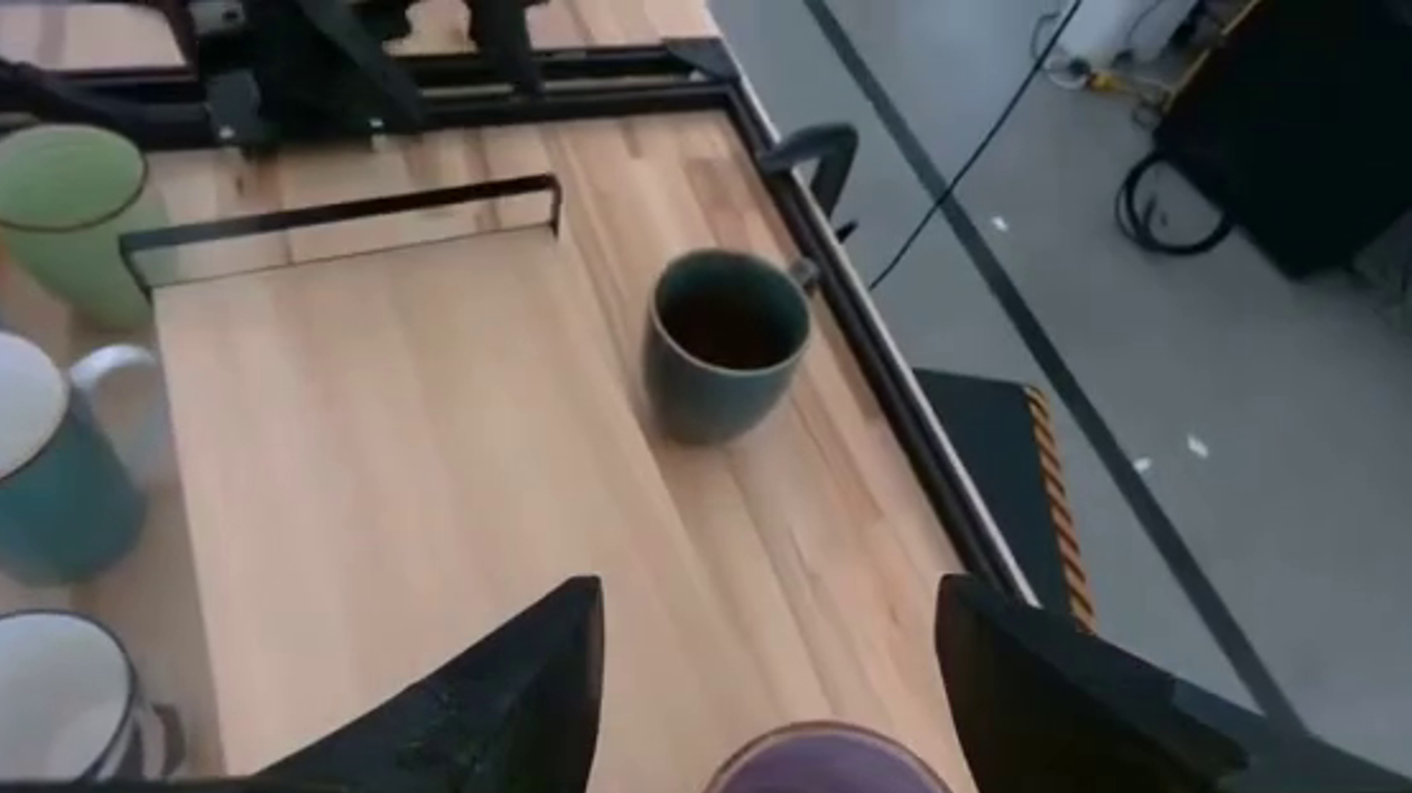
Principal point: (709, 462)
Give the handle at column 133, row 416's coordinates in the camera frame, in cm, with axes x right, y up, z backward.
[-33.9, 2.9, -49.0]
